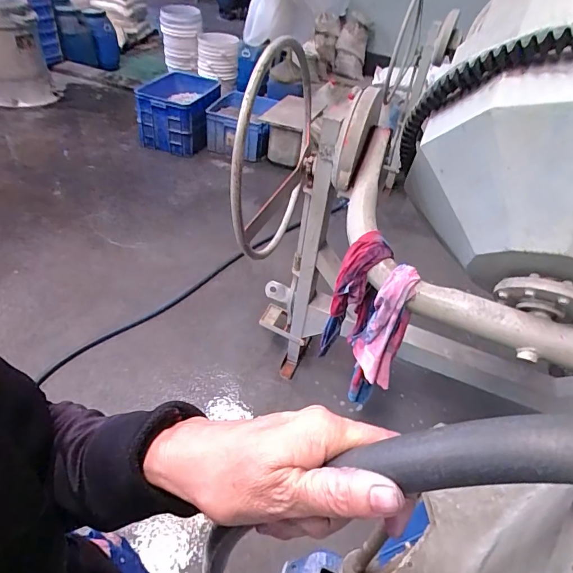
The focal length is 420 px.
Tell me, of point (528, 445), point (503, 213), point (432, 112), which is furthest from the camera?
point (432, 112)

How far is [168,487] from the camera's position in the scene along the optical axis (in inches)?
8.56

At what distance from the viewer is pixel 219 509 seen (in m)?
0.197

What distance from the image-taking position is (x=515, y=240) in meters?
0.904

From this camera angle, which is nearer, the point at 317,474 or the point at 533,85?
the point at 317,474

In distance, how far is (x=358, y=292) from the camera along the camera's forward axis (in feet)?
3.558

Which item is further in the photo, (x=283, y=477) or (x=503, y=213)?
(x=503, y=213)

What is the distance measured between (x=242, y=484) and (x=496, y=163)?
2.913ft

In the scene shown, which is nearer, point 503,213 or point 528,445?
point 528,445

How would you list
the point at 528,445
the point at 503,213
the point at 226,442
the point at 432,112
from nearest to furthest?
1. the point at 528,445
2. the point at 226,442
3. the point at 503,213
4. the point at 432,112

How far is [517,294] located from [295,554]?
930 millimetres

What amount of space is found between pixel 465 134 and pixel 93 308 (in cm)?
165.6

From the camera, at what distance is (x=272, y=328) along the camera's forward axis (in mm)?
1709

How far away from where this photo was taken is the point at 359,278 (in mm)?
1035

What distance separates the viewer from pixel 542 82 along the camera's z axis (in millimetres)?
802

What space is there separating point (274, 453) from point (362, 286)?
2.924 feet

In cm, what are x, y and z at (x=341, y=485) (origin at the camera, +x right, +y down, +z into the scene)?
(2.3, 8.4, 17.6)

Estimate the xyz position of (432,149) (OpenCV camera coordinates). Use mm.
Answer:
(348, -326, 997)

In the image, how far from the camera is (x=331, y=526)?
0.210 meters

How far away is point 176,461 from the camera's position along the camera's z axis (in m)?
0.218

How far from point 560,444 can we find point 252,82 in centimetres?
100.1

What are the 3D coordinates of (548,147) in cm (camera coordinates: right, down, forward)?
(48.9, -26.0, 78.1)

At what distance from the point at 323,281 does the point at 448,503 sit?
4.115 feet
